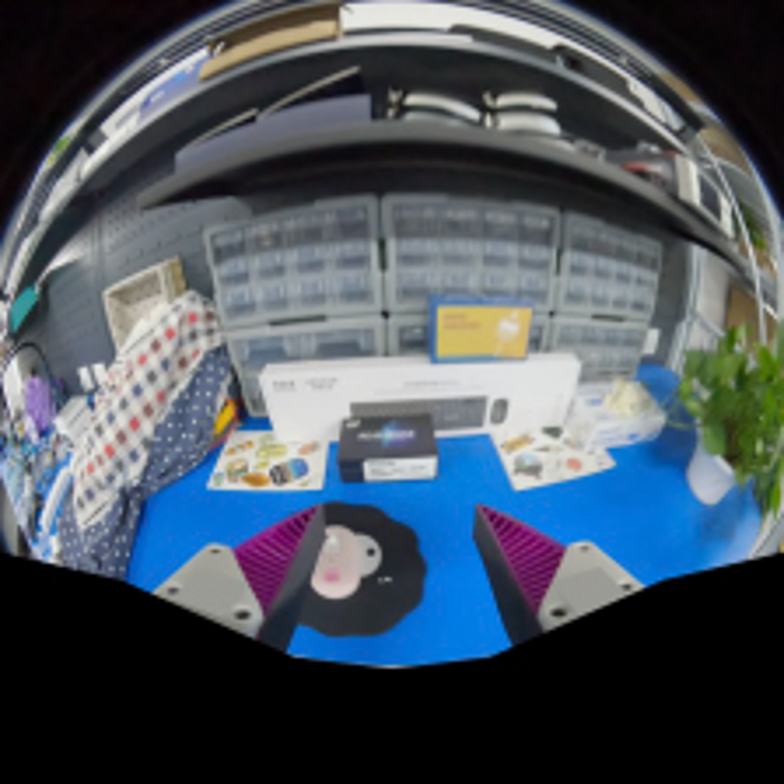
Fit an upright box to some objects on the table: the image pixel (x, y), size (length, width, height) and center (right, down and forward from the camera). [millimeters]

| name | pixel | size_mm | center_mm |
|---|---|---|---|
| black mouse pad | [390, 586] | [193, 137, 34] | [-33, 201, 321] |
| black box | [372, 449] | [142, 86, 55] | [-5, 93, 466] |

